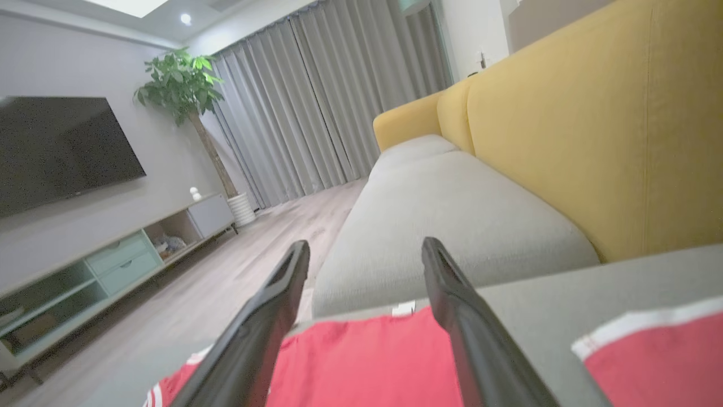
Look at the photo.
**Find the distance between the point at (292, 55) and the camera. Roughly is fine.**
3.3 m

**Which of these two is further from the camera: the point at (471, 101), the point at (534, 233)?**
the point at (471, 101)

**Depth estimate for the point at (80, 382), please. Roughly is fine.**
1.2 m

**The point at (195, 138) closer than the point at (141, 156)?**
no

